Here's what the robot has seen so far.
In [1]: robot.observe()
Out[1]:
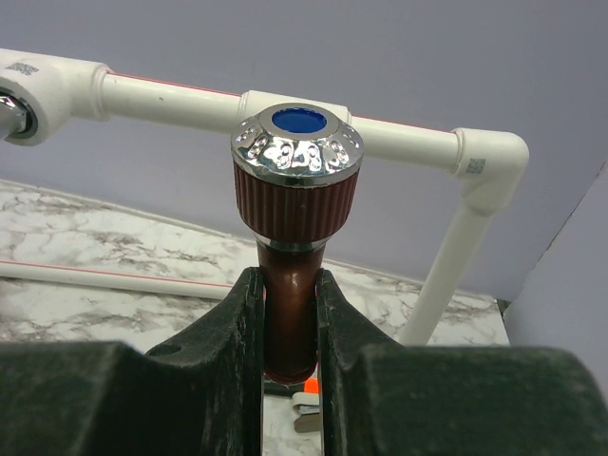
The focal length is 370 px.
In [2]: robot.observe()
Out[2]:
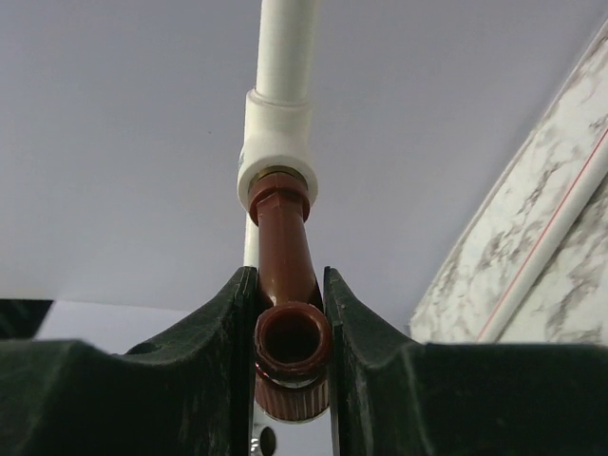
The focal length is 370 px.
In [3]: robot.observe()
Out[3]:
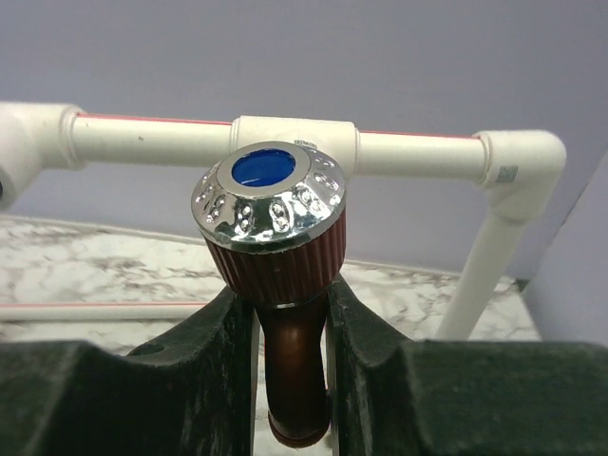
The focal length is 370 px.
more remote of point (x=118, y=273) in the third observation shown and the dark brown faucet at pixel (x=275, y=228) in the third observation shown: point (x=118, y=273) in the third observation shown
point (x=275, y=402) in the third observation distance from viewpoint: 11.6 cm
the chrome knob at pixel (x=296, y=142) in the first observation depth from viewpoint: 9.6 cm
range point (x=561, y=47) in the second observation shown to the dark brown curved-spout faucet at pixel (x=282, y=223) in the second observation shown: 54.5 cm
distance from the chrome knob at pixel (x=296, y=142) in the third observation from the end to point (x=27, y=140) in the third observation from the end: 17.8 cm
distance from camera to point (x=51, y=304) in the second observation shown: 97.0 cm
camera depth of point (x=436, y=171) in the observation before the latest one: 64.4 cm
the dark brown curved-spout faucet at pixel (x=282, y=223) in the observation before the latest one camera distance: 14.0 cm
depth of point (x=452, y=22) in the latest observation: 46.1 cm
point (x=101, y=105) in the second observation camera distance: 54.5 cm
